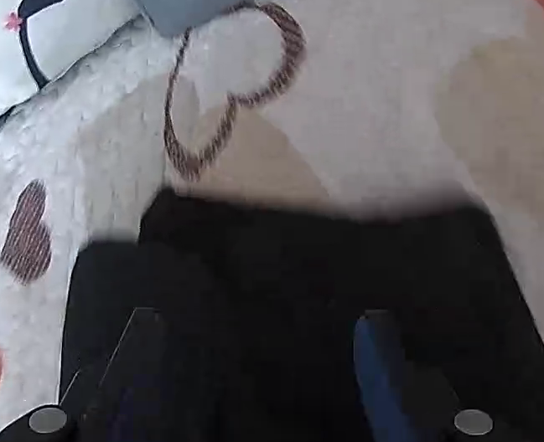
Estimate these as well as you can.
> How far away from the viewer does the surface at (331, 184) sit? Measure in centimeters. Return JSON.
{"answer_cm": 23.1}
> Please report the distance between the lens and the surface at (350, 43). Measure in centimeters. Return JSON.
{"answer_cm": 25.0}
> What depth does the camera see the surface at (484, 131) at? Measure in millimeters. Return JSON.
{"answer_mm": 199}
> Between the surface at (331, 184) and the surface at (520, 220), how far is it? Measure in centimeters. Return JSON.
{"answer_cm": 8.6}
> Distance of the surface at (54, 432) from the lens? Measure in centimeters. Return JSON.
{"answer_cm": 7.2}
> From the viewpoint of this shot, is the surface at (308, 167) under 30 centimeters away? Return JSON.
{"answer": true}
